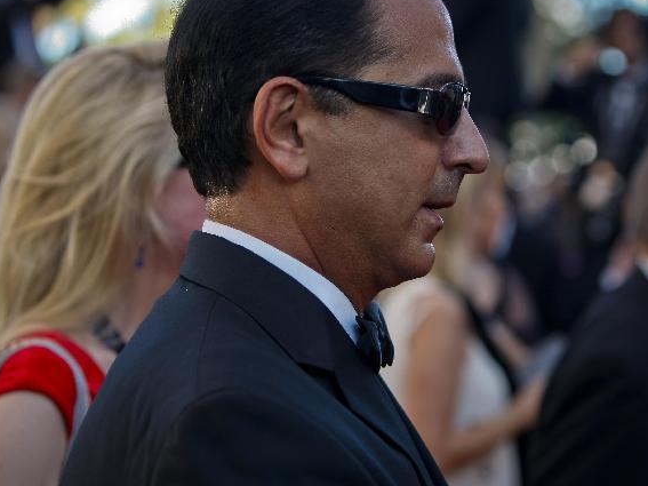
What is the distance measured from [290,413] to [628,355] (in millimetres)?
1929

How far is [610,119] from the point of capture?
8268mm

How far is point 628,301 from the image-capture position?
11.0 ft

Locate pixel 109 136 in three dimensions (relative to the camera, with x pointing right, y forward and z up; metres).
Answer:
(-0.46, 2.55, 0.23)

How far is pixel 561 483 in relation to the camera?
3.07m

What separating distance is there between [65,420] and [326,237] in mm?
761

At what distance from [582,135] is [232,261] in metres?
8.03

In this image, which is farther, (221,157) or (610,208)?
(610,208)

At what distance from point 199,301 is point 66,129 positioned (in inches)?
42.1

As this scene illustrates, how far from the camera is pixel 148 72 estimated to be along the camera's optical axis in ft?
8.66

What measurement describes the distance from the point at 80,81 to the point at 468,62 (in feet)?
17.2

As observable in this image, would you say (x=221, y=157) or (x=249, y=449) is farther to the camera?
(x=221, y=157)

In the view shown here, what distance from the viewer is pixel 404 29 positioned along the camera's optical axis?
1.66m

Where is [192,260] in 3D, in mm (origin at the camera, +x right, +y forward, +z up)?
(-187, 1685, -24)

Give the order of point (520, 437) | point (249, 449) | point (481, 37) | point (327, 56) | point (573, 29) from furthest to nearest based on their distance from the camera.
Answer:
point (573, 29) > point (481, 37) > point (520, 437) > point (327, 56) > point (249, 449)

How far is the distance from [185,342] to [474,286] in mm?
3246

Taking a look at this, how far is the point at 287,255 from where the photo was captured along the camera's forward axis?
166 centimetres

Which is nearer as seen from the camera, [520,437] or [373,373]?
[373,373]

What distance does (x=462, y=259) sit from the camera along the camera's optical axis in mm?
4312

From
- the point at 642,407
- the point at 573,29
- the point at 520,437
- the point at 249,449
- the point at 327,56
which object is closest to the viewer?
the point at 249,449

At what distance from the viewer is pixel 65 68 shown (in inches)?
103

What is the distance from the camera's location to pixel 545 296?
7.87 meters

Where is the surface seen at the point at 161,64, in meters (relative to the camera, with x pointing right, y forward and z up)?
(-0.36, 2.65, 0.40)
